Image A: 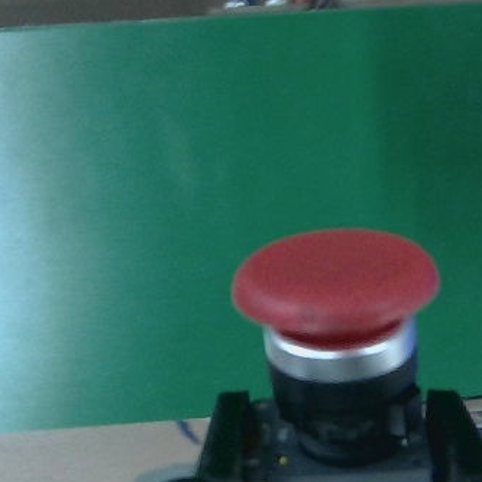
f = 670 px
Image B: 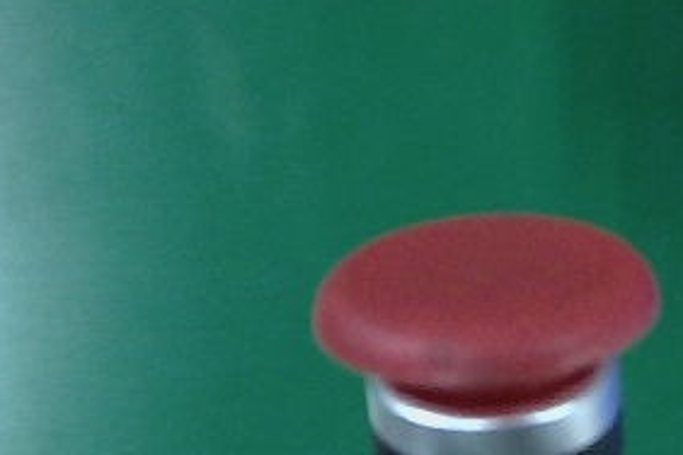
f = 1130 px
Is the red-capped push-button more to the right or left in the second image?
right
